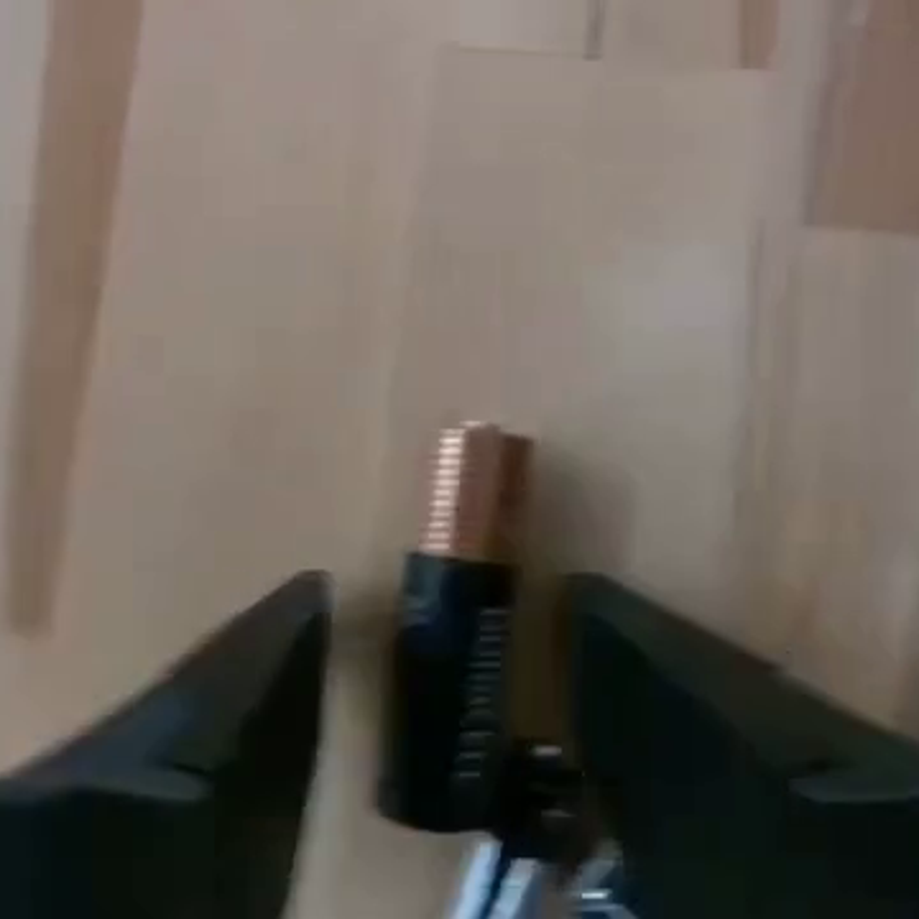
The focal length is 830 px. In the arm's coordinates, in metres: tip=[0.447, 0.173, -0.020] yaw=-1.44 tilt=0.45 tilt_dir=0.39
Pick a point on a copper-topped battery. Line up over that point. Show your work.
Copper-topped battery: pixel (483, 458)
Going straight down, the gripper lands at: (459, 611)
Gap right in the picture: about 0.003 m
Gap up in the picture: about 0.019 m
Picture right, in the arm's axes = (cos(yaw), sin(yaw)) = (cos(-1.44), sin(-1.44)) = (0.130, -0.991)
Picture up, in the arm's axes = (-sin(yaw), cos(yaw)) = (0.991, 0.130)
Move = gap right * picture right + gap up * picture up = 0.003 * (0.130, -0.991) + 0.019 * (0.991, 0.130) = (0.019, -0.001) m
Target = tip + move = (0.447, 0.173) + (0.019, -0.001) = (0.466, 0.172) m
Distance to move = sqrt(0.019^2 + (-0.001)^2) = 0.019 m
Lined up to begin with (within 0.02 m)? 0.019 < 0.02, so yes
